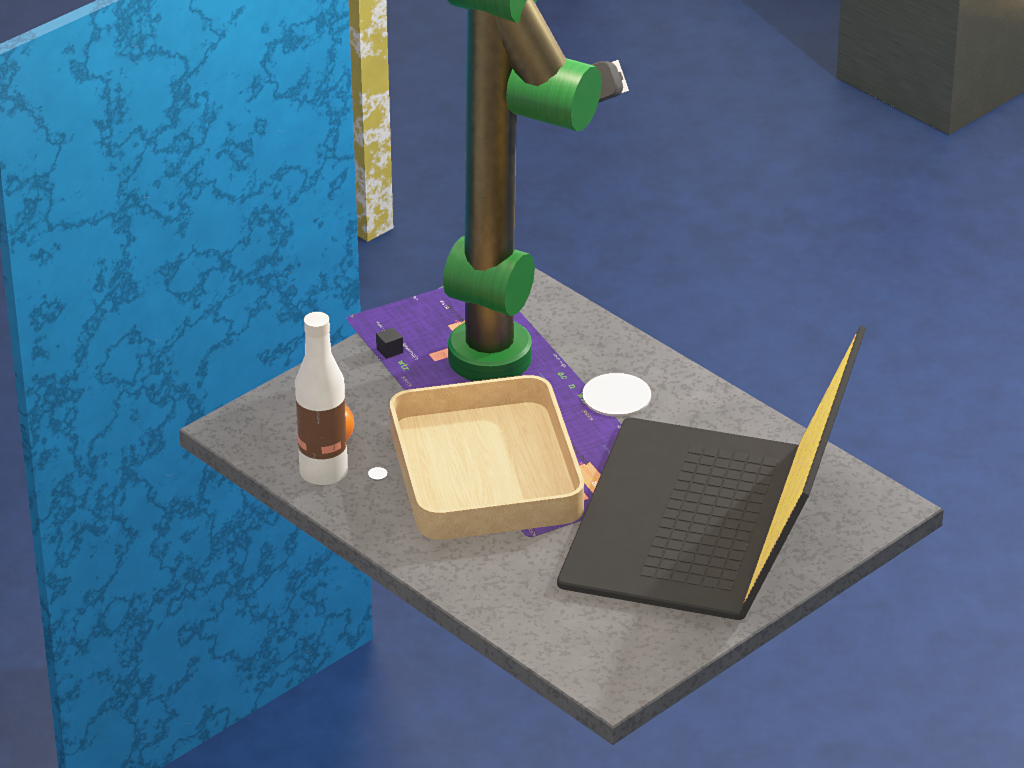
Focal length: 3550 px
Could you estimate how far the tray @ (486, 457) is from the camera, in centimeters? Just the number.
444
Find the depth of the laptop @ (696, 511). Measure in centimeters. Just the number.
433
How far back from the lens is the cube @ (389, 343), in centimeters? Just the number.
460
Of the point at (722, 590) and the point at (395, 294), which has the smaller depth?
point at (722, 590)
